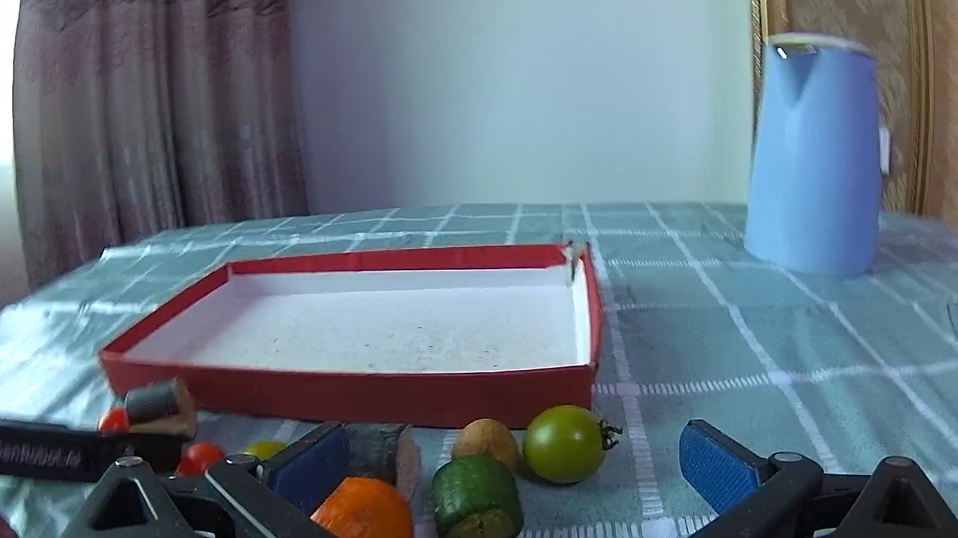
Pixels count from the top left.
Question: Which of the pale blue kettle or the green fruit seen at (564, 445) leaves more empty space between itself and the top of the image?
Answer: the green fruit

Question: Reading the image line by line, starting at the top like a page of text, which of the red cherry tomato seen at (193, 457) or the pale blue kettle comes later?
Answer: the red cherry tomato

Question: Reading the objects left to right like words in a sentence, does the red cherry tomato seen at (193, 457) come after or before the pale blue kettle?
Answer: before

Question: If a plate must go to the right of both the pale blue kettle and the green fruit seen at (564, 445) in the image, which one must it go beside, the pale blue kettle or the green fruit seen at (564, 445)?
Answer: the pale blue kettle

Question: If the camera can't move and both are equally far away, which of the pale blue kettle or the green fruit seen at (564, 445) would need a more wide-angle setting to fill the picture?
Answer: the pale blue kettle

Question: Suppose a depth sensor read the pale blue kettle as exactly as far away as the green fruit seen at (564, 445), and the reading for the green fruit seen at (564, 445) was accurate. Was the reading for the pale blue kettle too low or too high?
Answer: too low

